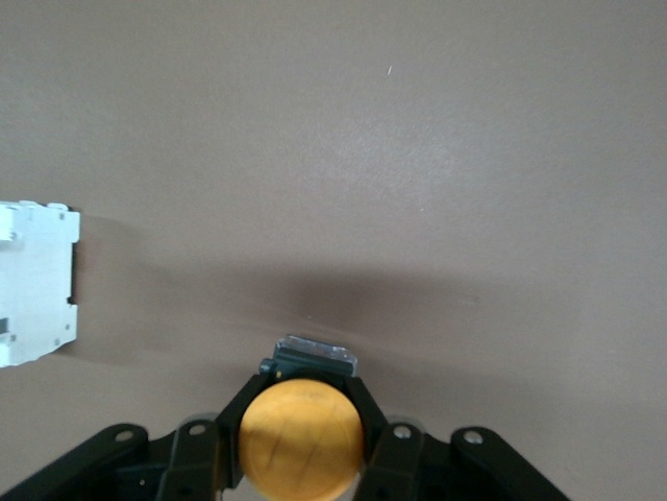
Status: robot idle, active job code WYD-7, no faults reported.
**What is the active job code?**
WYD-7

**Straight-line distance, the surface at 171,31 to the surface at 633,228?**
That's roughly 259 millimetres.

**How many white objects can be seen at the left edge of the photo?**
There is one white object at the left edge.

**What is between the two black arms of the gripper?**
A round yellow-orange object is between the two black arms.

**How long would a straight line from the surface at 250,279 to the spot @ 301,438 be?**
~113 millimetres

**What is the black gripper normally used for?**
It is normally used for grasping and holding objects.

